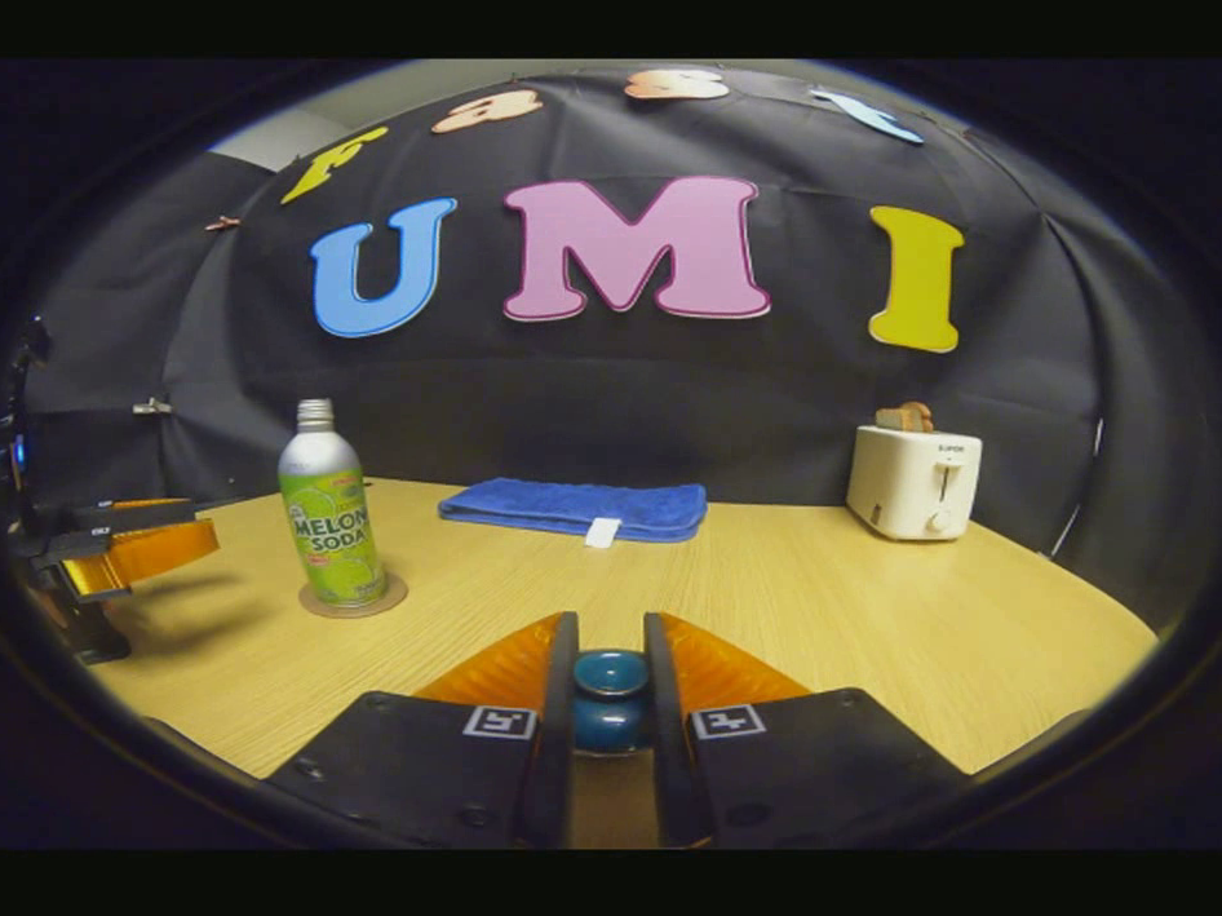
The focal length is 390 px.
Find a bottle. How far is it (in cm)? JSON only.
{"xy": [333, 518], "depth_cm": 21.9}
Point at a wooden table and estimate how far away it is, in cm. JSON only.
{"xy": [814, 622], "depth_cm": 24.8}
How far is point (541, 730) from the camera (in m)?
0.07
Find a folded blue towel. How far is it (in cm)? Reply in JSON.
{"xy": [572, 507], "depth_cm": 50.4}
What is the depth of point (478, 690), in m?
0.08
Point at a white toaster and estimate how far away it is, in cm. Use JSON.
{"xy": [915, 479], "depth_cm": 33.8}
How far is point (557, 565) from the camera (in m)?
0.37
